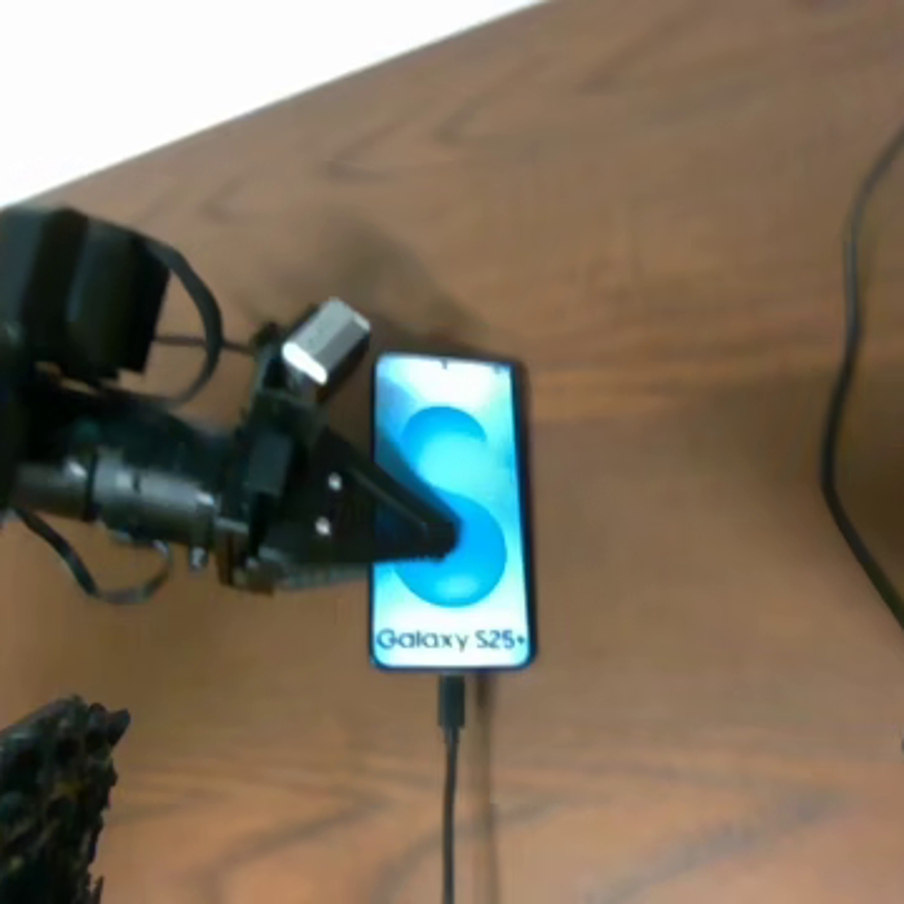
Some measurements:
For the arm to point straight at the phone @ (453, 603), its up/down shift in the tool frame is 14.5cm down.
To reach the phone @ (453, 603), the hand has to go left.
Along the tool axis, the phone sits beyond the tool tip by 23.3cm.
